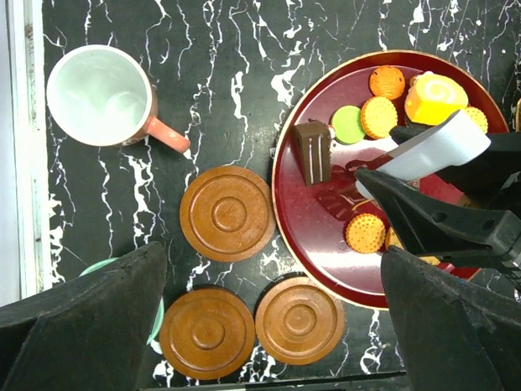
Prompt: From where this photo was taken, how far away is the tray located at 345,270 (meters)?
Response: The camera is 0.442 m from the tray located at 345,270.

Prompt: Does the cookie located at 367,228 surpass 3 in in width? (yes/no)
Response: No.

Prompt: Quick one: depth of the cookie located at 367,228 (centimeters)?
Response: Looks like 42.8 cm.

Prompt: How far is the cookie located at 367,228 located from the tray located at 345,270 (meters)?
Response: Close to 0.059 m.

